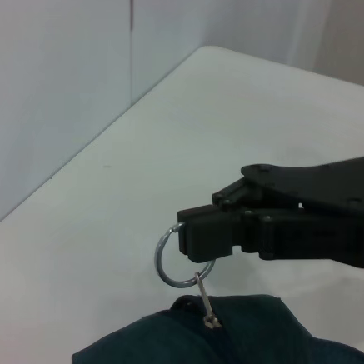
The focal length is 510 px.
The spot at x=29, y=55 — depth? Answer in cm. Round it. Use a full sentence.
The depth of the spot at x=29, y=55 is 44 centimeters.
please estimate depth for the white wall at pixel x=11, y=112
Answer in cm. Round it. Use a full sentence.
The white wall at pixel x=11, y=112 has a depth from the camera of 44 centimeters.
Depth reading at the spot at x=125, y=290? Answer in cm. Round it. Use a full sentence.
Measured from the camera, the spot at x=125, y=290 is 45 centimeters away.
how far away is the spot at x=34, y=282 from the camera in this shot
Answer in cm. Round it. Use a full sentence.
In camera coordinates, the spot at x=34, y=282 has a depth of 45 centimeters.
